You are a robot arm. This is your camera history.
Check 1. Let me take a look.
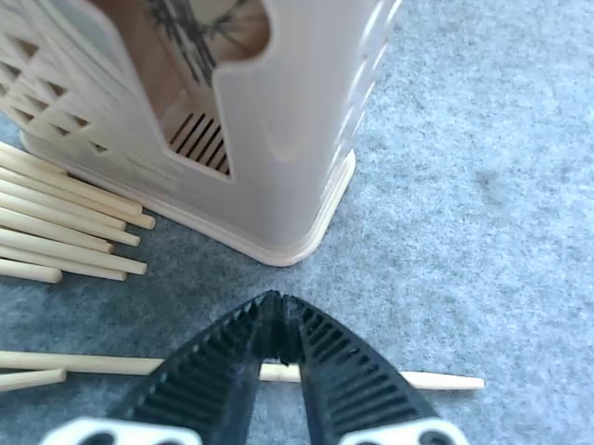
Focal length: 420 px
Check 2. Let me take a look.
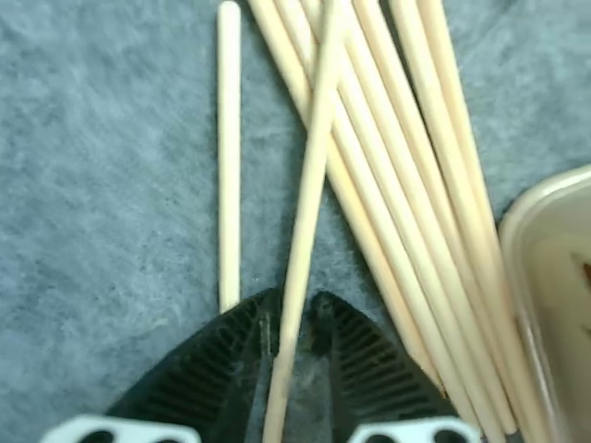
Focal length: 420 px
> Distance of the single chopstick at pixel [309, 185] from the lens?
about 109 mm
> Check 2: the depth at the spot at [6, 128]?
about 108 mm
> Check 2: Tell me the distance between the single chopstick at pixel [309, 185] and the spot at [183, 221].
about 36 mm
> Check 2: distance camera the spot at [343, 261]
about 120 mm
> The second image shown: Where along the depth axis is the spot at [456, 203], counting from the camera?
about 113 mm
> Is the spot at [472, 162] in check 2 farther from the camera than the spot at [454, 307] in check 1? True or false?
false
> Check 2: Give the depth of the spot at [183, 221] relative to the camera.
about 114 mm
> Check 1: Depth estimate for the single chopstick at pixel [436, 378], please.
about 158 mm
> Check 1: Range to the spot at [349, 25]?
about 73 mm
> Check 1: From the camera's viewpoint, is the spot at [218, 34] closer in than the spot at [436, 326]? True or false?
true
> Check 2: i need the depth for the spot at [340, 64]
about 104 mm
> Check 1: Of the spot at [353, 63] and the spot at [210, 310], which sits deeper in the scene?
the spot at [210, 310]
